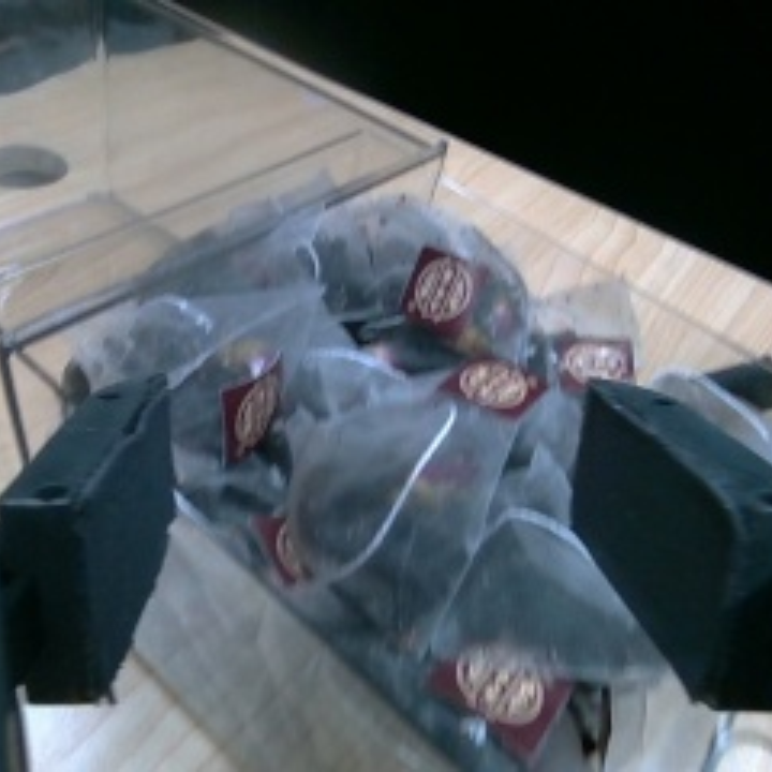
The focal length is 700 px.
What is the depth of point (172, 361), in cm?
14.3
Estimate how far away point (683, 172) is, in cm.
71.9
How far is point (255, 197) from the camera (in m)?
0.191
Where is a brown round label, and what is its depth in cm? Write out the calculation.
Position in the image: (503, 686)
Edge pixels: (458, 668), (541, 709)
Apparent size = √((541 - 458)² + (709 - 668)²) = 93 px
Physical size ≈ 1.5 cm
Depth = focal length × physical size / apparent size = 700 × 1.5 / 93 = 11.3 cm
